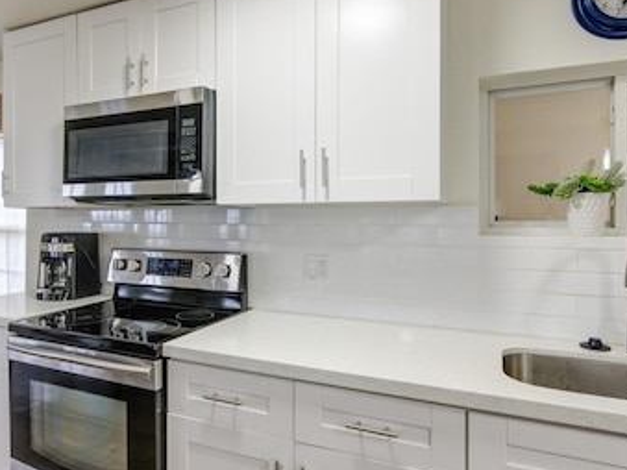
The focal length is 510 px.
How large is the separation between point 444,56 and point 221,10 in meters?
0.86

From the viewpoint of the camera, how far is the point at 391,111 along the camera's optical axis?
1.71m

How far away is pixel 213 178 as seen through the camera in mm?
1973

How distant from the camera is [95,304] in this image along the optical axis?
2314 mm

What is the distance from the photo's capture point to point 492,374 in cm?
148

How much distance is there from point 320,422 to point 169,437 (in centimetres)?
55

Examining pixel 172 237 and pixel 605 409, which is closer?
pixel 605 409

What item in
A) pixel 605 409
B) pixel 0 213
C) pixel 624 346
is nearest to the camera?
pixel 605 409

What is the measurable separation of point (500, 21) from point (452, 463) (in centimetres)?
149

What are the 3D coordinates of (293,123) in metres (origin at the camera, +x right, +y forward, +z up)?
(-0.08, 1.85, 0.41)

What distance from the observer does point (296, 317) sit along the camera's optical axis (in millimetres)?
2136

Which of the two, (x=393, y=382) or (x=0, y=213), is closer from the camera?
(x=393, y=382)

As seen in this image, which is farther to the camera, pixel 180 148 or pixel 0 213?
pixel 0 213

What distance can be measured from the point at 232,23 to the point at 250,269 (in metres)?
1.03

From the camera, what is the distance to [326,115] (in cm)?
180

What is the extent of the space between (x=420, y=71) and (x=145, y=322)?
1.37 meters

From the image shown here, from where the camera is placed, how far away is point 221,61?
6.35 feet

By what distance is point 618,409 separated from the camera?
49.0 inches

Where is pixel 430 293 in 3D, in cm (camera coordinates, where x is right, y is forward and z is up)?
(43, 200, -22)

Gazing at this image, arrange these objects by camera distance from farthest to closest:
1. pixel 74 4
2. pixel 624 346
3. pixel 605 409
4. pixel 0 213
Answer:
pixel 0 213, pixel 74 4, pixel 624 346, pixel 605 409

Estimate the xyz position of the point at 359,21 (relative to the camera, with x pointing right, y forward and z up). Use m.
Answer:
(0.15, 1.74, 0.73)

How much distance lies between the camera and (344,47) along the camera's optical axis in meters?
1.76

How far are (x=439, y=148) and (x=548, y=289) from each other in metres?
0.65
